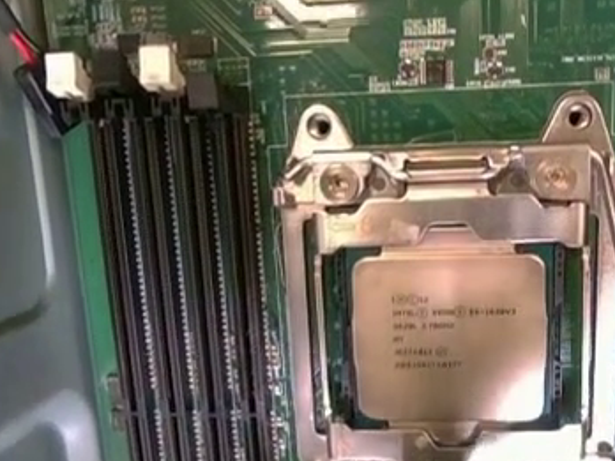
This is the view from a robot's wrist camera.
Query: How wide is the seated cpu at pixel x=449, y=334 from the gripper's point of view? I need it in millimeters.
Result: 44 millimeters
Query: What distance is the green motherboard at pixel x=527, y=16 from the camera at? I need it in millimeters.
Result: 146 millimeters
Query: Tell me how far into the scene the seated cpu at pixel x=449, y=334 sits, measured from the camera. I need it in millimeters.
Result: 155 millimeters
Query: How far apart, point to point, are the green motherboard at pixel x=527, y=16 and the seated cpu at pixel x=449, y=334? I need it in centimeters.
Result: 7.0 centimeters
